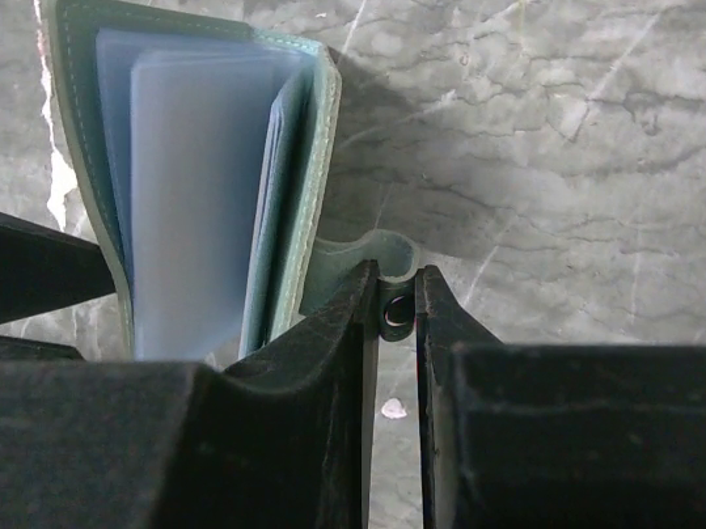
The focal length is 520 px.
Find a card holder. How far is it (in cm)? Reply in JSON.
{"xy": [225, 263], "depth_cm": 15.6}
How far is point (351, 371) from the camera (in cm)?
8.8
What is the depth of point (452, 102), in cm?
15.7
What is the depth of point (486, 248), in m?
0.166
